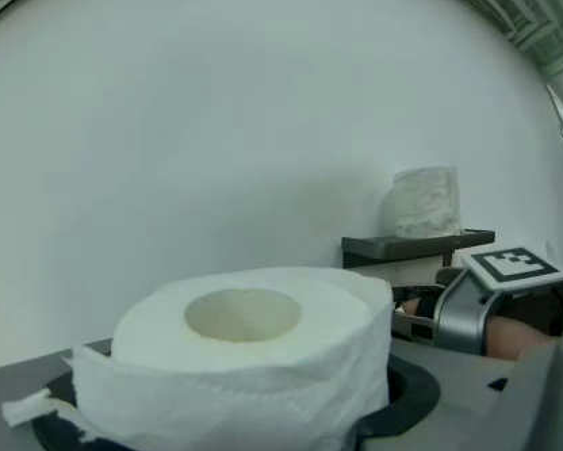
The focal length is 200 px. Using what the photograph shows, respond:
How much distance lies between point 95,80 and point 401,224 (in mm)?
641

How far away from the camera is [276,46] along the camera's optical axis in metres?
0.34

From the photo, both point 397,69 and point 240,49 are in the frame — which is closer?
point 240,49

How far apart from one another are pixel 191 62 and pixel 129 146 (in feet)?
0.66

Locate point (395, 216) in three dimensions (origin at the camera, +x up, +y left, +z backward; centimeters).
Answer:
(1.6, -18.9, -32.5)

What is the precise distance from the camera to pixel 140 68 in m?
0.28

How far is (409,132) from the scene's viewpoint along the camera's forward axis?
14.95 inches

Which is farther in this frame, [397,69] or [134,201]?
[397,69]

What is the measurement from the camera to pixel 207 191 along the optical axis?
0.940 ft

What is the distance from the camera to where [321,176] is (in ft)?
1.07

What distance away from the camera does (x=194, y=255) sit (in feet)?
0.91

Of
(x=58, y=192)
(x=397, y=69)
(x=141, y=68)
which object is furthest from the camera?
(x=397, y=69)

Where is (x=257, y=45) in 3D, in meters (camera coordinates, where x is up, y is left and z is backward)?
(0.360, 0.032, -0.332)

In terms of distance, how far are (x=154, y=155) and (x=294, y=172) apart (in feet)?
0.73

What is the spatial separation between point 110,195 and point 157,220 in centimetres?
10.0

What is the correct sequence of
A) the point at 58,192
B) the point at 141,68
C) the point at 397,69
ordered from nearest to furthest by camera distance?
the point at 58,192 → the point at 141,68 → the point at 397,69

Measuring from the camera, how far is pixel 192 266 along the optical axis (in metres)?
0.28

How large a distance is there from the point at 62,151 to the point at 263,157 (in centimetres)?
39.1

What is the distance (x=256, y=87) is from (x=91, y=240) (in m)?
0.39

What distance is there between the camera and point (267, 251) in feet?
0.98

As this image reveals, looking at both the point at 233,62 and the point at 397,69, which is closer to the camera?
the point at 233,62

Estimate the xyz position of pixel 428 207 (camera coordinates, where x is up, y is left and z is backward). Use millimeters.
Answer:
(26, -210, -269)

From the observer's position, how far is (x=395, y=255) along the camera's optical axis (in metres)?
0.24
